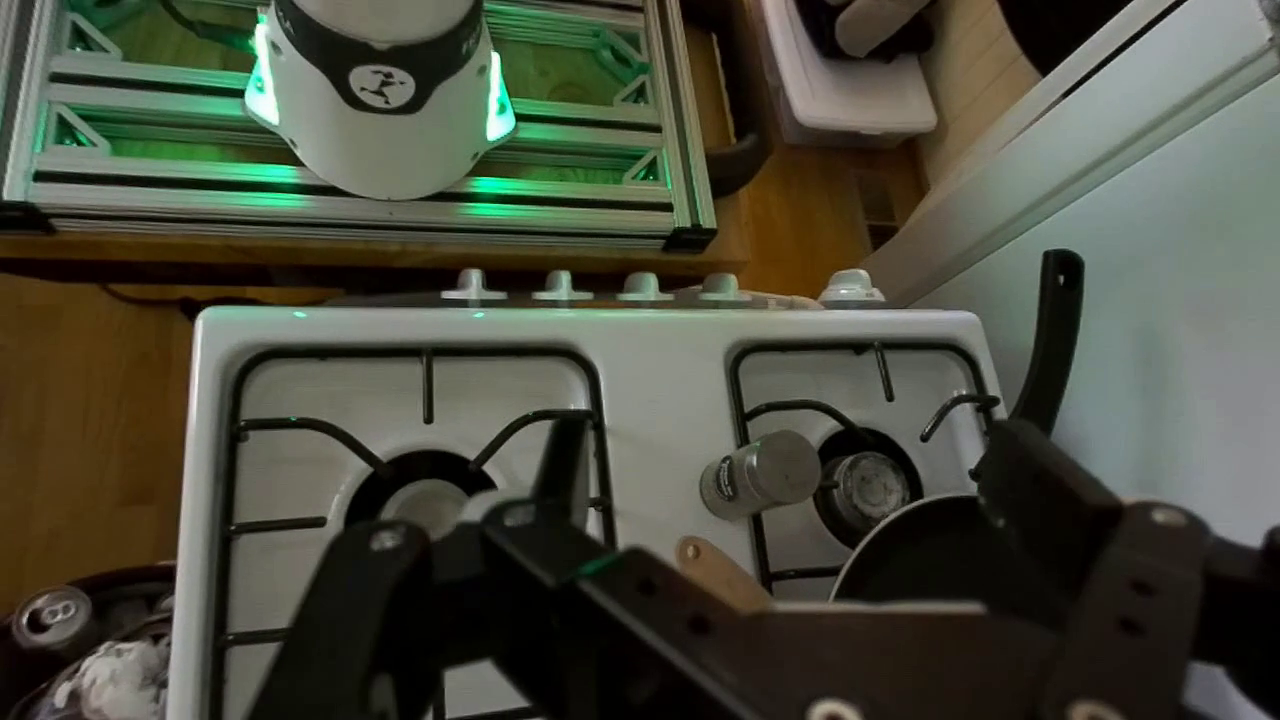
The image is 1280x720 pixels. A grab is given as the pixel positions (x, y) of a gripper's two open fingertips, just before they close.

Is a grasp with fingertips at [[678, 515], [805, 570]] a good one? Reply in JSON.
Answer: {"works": false, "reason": "misses"}

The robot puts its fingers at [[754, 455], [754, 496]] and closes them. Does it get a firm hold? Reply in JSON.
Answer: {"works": false, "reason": "too_narrow"}

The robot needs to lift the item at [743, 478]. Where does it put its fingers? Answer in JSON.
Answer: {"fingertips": [[743, 429], [787, 524]]}

